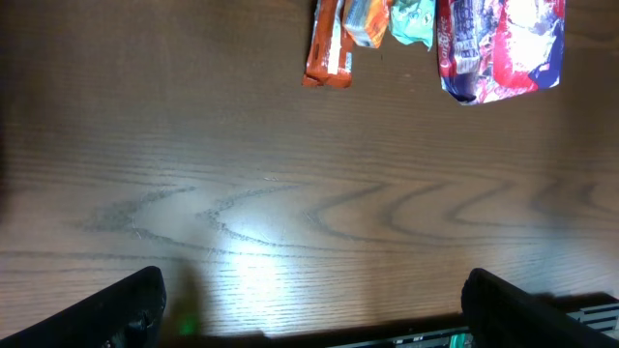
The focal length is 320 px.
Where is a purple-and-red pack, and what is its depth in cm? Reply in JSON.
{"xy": [501, 37], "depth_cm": 30.7}
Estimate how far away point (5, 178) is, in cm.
28.7
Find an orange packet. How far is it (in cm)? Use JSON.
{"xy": [330, 58], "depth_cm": 30.7}
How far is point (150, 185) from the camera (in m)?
0.320
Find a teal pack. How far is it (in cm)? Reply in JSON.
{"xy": [411, 23], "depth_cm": 30.1}
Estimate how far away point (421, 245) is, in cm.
41.8
